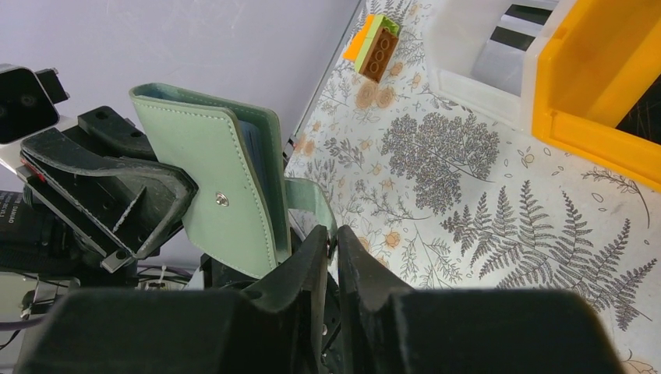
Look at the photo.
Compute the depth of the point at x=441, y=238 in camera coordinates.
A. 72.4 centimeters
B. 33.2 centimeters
B
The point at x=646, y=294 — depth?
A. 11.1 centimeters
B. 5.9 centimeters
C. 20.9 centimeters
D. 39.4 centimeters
C
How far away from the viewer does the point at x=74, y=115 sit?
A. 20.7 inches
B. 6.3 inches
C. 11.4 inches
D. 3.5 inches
A
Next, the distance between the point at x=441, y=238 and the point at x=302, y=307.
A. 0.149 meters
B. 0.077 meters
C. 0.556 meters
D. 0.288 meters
D
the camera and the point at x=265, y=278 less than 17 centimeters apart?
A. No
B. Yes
B
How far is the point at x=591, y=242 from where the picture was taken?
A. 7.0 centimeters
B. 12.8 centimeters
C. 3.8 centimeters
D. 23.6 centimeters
D
